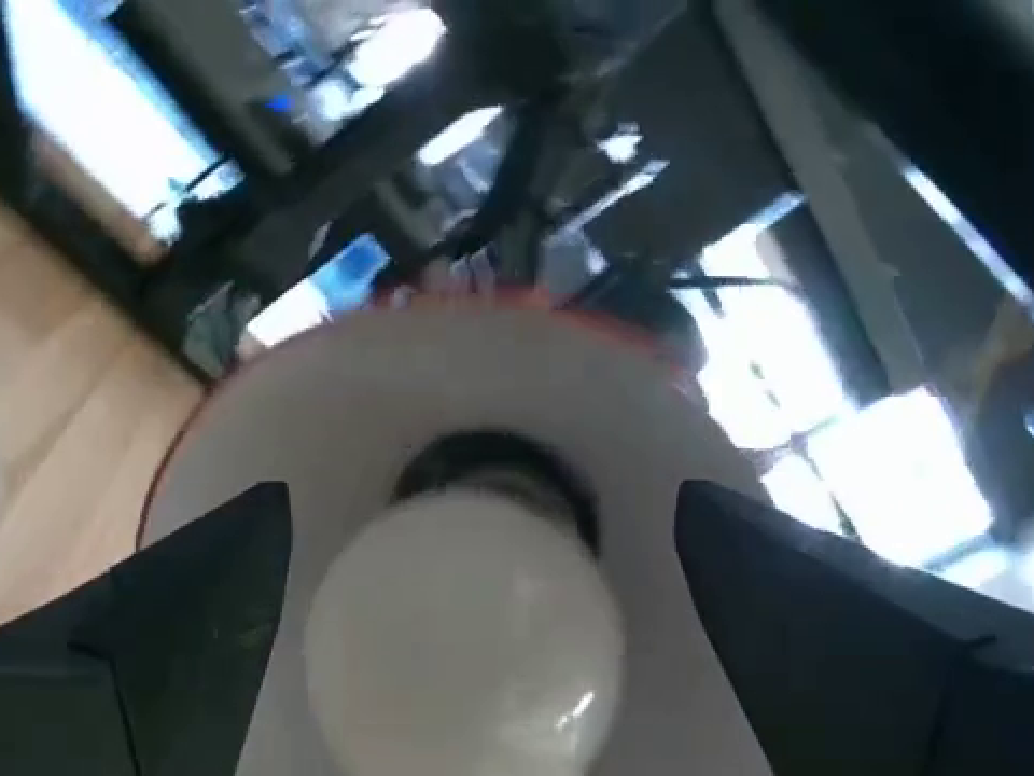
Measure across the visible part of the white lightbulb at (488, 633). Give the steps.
True size: about 5.7 cm
Endpoints: (306, 633), (621, 633)
Size in pixels = 621 - 306 = 315 px
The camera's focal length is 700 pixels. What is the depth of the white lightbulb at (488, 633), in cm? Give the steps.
Distance from the camera = focal length * true size / size in pixels = 700 * 5.7 / 315 = 12.7 cm
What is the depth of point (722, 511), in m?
0.091
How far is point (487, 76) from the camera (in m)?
0.491
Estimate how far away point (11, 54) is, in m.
0.495
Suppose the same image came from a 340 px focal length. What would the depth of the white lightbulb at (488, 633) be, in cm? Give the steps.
Distance from the camera = focal length * true size / size in pixels = 340 * 5.7 / 315 = 6.2 cm
